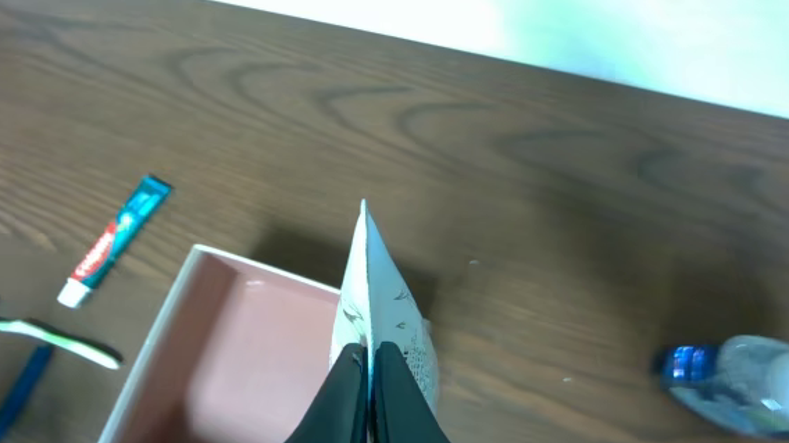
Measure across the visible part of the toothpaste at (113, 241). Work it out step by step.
Real size ≈ 14.7 cm
Edges: (66, 304), (160, 180)
Size in the image = √((160 − 66)² + (304 − 180)²) = 156 px
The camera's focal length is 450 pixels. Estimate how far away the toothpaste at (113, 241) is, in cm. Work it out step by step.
Distance from the camera = focal length × real size / size in the image = 450 × 14.7 / 156 = 42.4 cm
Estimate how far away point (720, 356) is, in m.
0.29
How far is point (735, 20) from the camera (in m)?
0.36
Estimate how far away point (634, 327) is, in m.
0.39
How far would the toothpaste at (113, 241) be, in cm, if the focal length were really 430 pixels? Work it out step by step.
Distance from the camera = focal length × real size / size in the image = 430 × 14.7 / 156 = 40.5 cm
